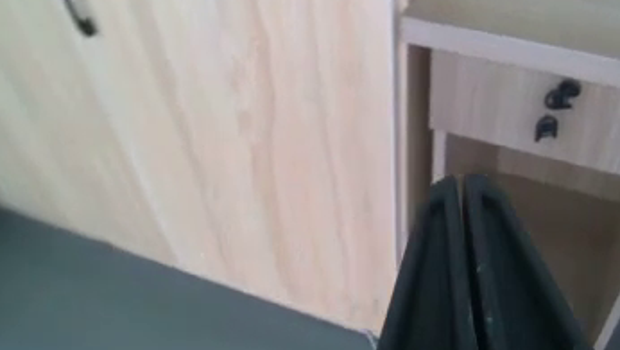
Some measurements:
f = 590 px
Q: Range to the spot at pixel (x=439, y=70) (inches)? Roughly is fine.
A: 23 in.
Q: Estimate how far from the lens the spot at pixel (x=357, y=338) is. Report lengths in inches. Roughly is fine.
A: 41 in.
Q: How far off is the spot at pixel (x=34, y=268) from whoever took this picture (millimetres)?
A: 1224 mm.
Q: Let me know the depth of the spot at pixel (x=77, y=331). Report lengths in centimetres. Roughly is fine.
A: 112 cm.
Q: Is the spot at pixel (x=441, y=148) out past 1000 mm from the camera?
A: No.
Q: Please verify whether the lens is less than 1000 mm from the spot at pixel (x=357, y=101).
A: Yes.
